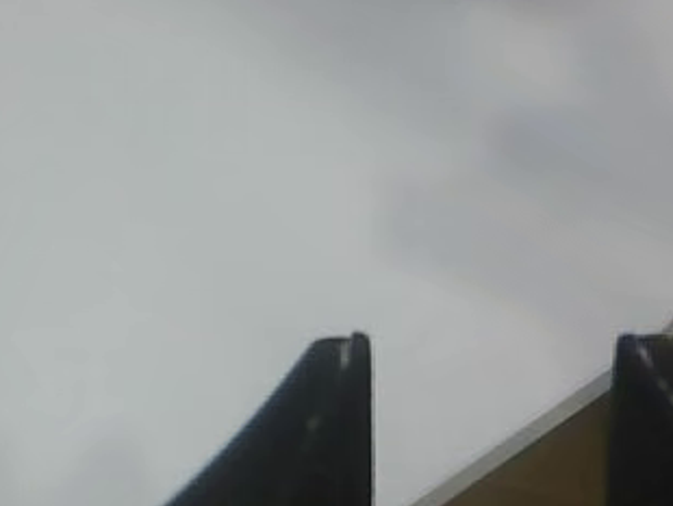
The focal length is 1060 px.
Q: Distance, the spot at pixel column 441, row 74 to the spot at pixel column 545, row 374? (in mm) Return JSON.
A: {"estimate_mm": 127}
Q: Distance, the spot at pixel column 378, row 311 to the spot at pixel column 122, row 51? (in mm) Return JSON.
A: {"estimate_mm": 161}
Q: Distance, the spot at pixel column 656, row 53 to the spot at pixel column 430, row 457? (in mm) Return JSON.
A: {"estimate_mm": 174}
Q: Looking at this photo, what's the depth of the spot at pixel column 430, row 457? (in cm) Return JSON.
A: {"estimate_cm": 32.5}
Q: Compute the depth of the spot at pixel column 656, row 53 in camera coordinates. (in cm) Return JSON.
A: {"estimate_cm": 38.7}
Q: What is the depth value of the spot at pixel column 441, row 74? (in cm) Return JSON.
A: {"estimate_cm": 39.9}
